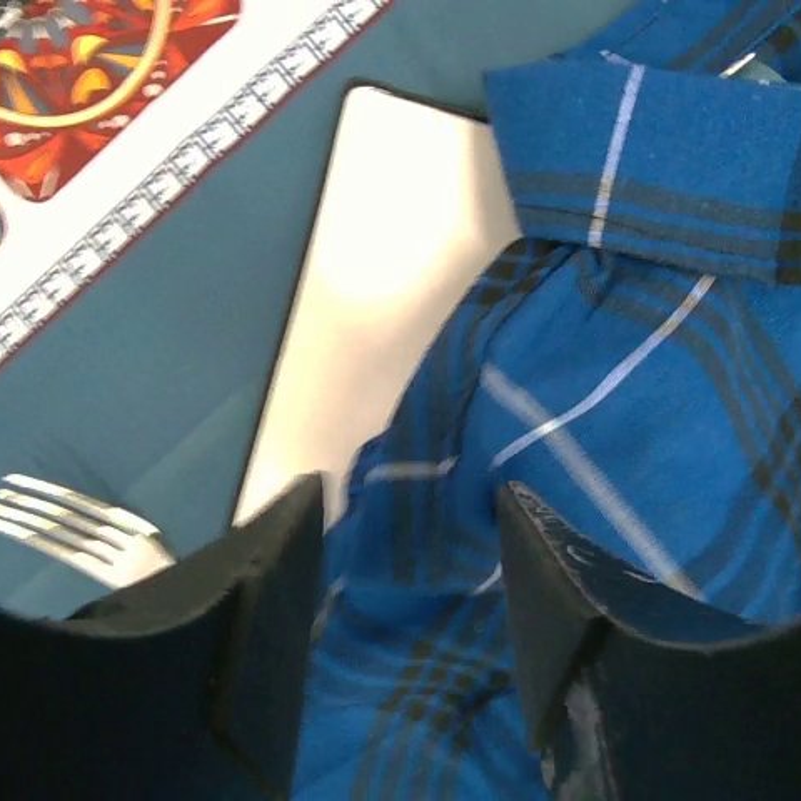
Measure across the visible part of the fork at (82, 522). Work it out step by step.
Real size ≈ 2.6 cm
Opposite edges: (63, 562), (94, 499)
Size in the image = √((94 − 63)² + (562 − 499)²) = 70 px
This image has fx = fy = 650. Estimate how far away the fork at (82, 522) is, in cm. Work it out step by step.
Depth = focal length × real size ÷ size in the image = 650 × 2.6 ÷ 70 = 24.1 cm
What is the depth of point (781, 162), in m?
0.163
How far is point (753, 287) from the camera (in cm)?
17.3
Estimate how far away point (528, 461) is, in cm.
15.3
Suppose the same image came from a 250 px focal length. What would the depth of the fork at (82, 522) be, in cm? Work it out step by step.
Depth = focal length × real size ÷ size in the image = 250 × 2.6 ÷ 70 = 9.3 cm
